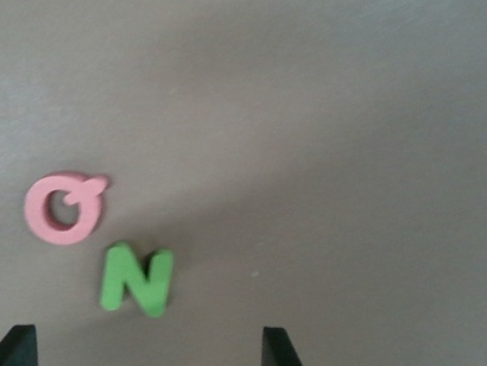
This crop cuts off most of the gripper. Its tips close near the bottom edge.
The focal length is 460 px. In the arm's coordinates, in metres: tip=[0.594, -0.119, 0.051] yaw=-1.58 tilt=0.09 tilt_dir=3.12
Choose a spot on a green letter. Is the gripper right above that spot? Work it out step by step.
Green letter: at (124, 271)
Going straight down, the gripper lands at: (155, 300)
Gap right in the picture ≈ -0.013 m
Gap up in the picture ≈ 0.015 m
Picture right, in the arm's axes = (cos(yaw), sin(yaw)) = (cos(-1.58), sin(-1.58)) = (-0.009, -1.000)
Picture up, in the arm's axes = (-sin(yaw), cos(yaw)) = (1.000, -0.009)
Move = gap right × picture right + gap up × picture up = -0.013 × (-0.009, -1.000) + 0.015 × (1.000, -0.009) = (0.015, 0.013) m
Target = tip + move = (0.594, -0.119) + (0.015, 0.013) = (0.609, -0.106) m
Distance to move = √(0.015² + 0.013²) = 0.01985 m
Lined up (within 0.02 m)? 0.01985 < 0.02, so yes
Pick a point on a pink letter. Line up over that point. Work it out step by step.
Pink letter: at (84, 190)
Going straight down, the gripper lands at: (155, 300)
Gap right in the picture ≈ -0.029 m
Gap up in the picture ≈ 0.053 m
Picture right, in the arm's axes = (cos(yaw), sin(yaw)) = (cos(-1.58), sin(-1.58)) = (-0.009, -1.000)
Picture up, in the arm's axes = (-sin(yaw), cos(yaw)) = (1.000, -0.009)
Move = gap right × picture right + gap up × picture up = -0.029 × (-0.009, -1.000) + 0.053 × (1.000, -0.009) = (0.053, 0.029) m
Target = tip + move = (0.594, -0.119) + (0.053, 0.029) = (0.647, -0.090) m
Distance to move = √(0.053² + 0.029²) = 0.060 m
Lined up before moving (within 0.02 m)? 0.060 ≥ 0.02, so no
